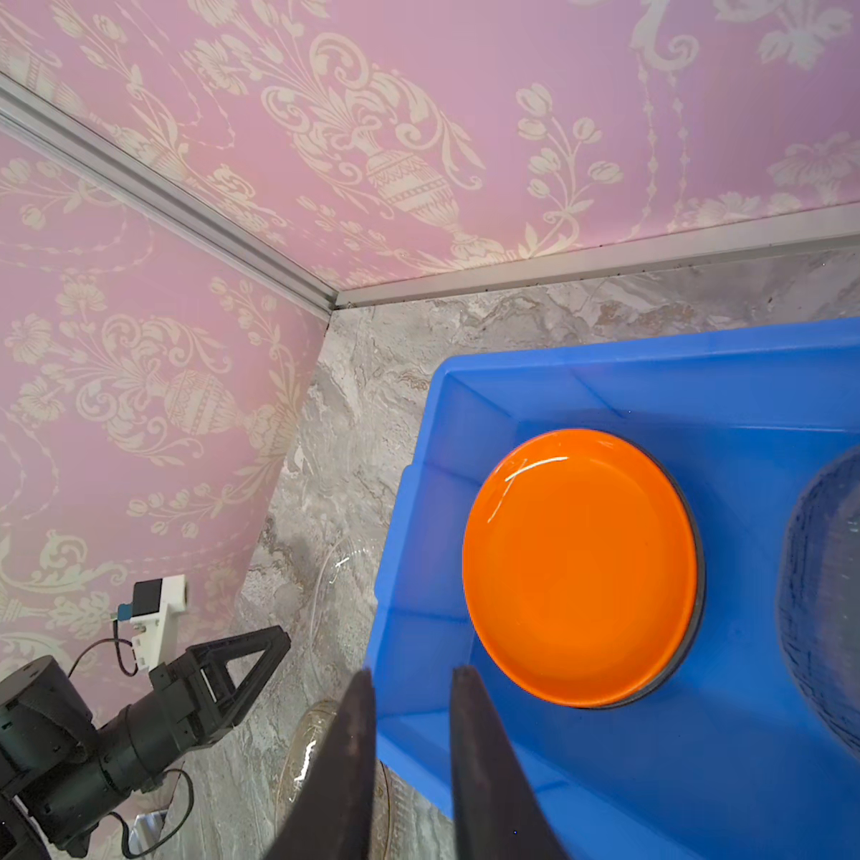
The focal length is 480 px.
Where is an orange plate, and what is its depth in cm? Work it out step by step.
Position in the image: (580, 567)
Opposite edges: (464, 590), (699, 548)
Size in pixels = √((699 - 464)² + (590 - 548)²) = 239 px
Real size ≈ 14.7 cm
Depth = focal length × real size / size in pixels = 480 × 14.7 / 239 = 29.5 cm
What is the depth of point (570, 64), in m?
0.278
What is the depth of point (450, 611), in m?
0.356
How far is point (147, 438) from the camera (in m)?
0.623
